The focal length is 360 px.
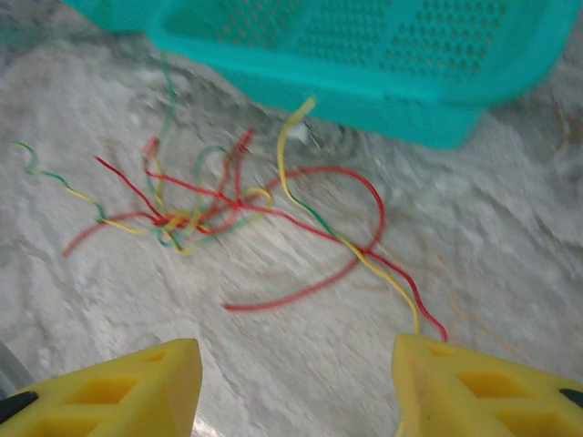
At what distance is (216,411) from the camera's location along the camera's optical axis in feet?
0.790

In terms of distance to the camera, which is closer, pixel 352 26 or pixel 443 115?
pixel 443 115

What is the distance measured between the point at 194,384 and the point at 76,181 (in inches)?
14.61

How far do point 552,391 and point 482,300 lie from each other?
16.9 cm

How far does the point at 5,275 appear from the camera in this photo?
0.363m

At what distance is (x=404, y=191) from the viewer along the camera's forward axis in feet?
0.845

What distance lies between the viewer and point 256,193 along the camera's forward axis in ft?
0.983

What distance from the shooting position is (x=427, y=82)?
0.532 feet

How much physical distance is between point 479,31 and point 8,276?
49.7cm

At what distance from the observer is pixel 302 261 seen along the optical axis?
0.263m

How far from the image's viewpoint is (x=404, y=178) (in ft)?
0.859

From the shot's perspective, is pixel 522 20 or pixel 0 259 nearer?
pixel 522 20

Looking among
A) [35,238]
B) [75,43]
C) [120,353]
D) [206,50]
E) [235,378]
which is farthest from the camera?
[75,43]

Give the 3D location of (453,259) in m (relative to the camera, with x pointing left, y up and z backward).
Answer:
(-0.104, -0.026, -0.229)

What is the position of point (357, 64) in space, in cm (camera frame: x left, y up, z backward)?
(-5.7, 13.7, -31.4)

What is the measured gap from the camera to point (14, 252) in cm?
37.3

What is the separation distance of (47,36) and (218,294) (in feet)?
1.762

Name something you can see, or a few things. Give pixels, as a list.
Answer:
- red-and-yellow strand (364, 259)
